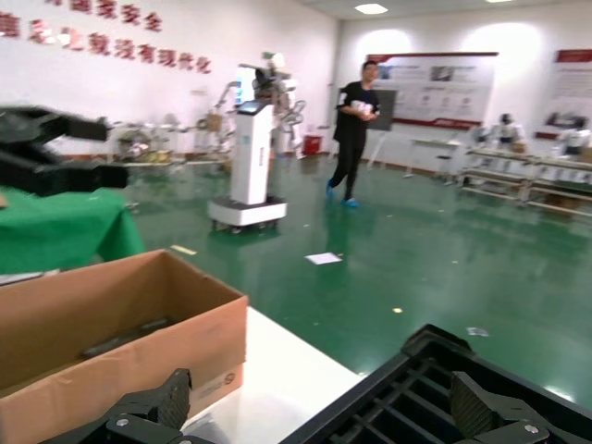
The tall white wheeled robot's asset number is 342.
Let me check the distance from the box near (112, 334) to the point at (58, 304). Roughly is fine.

~11 cm

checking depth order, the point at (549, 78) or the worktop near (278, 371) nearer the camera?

the worktop near (278, 371)

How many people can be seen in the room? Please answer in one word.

One

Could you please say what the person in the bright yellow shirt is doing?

The person's shirt is actually black rather than yellow, and they appear to be walking across the room.

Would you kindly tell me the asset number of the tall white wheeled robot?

The tall white wheeled robot's asset number is 342.

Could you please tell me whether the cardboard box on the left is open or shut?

The cardboard box is open at the top.

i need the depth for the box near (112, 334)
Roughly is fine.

~64 cm

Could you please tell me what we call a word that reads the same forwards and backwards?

A palindrome

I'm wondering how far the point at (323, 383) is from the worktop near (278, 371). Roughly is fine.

~8 cm

